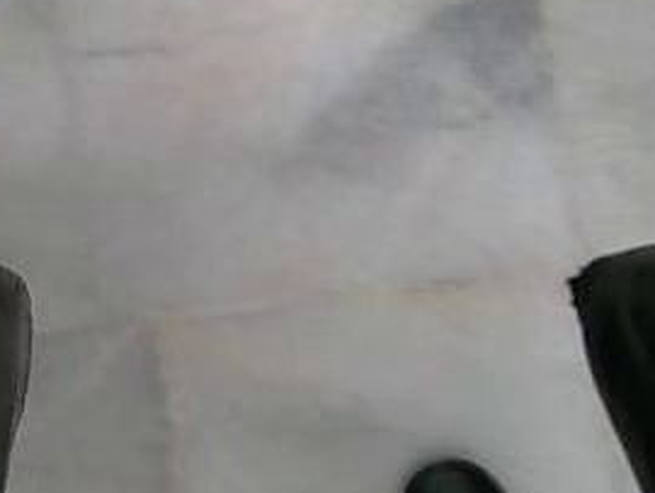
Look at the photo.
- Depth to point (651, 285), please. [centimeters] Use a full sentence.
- Point (651, 285) has a depth from the camera of 9.7 centimeters.
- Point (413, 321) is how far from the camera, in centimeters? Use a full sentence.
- The z-distance from the camera to point (413, 321) is 64.4 centimeters.
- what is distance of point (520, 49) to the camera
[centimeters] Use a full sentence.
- In this image, the depth of point (520, 49) is roughly 63.8 centimeters.
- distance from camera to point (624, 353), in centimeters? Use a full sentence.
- Point (624, 353) lies at roughly 9.7 centimeters from the camera.
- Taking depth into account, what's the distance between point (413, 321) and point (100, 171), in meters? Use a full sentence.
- distance from point (413, 321) to point (100, 171) is roughly 0.232 meters
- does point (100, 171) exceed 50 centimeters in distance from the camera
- Yes.
